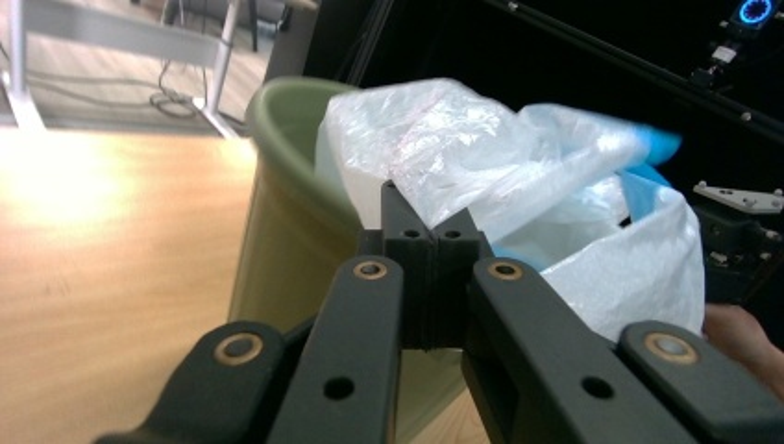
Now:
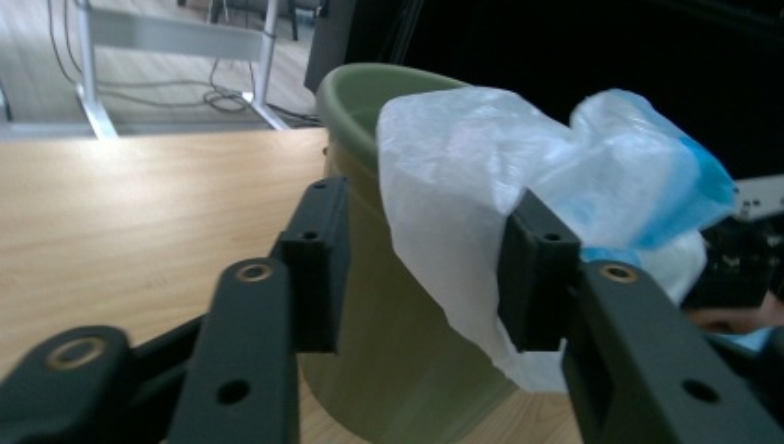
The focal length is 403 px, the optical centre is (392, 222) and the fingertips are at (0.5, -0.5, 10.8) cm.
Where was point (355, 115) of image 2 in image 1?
[286, 132]
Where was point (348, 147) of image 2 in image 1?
[276, 163]
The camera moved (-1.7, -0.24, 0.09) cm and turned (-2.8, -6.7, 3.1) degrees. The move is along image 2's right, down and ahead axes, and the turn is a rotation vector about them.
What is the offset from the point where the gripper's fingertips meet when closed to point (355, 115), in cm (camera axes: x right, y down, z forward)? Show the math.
Same point in image 1: (286, 132)
Lens distortion: small
Without the rotation = (286, 132) rotated by (2.8, 6.7, -3.1) degrees = (329, 118)
Disparity in x = 329 - 355 = -26 px
Pixels from centre = 329 - 392 = -63 px
Depth = (focal length * move right - pixels from centre * move ahead) / disparity = (403 * (-1.7) - (-63) * 0.09) / (-26) = (-685.1 - (-5.67)) / (-26) = -679.43 / (-26) = 26.1 cm
Right of the camera = (x - centre x) * depth / focal length = (355 - 392) * 26.1 / 403 = -2.4 cm
Down from the camera = (y - centre y) * depth / focal length = (115 - 222) * 26.1 / 403 = -6.9 cm
From the fingertips = (right, down, depth) - fingertips = (-2.4, -6.9, 26.1) - (0.5, -0.5, 10.8) = (-2.9, -6.4, 15.3) cm
Between the fingers? no
